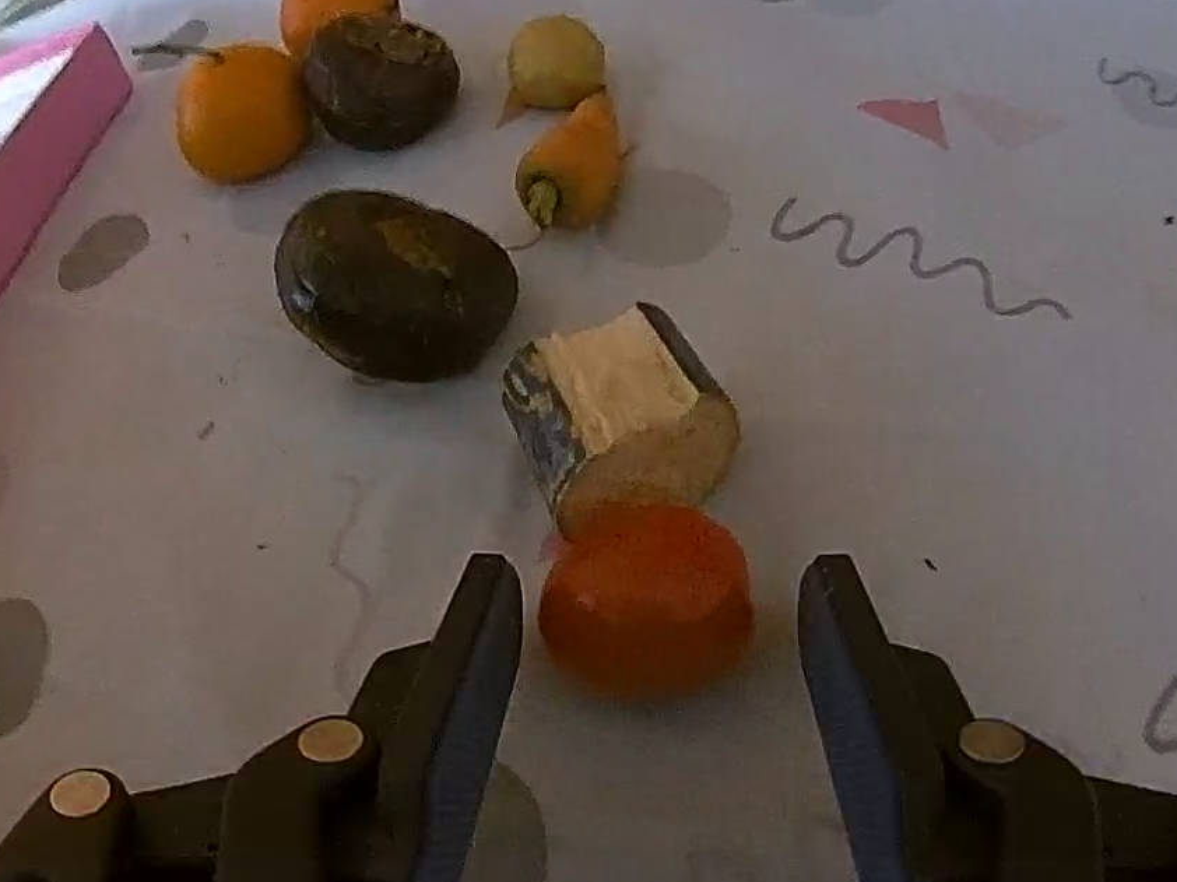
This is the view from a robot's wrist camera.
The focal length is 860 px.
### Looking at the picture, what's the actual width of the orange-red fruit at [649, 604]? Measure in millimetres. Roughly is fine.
Roughly 28 millimeters.

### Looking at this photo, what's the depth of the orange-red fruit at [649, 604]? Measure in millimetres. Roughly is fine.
Roughly 106 millimeters.

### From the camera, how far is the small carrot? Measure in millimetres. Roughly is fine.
Roughly 180 millimeters.

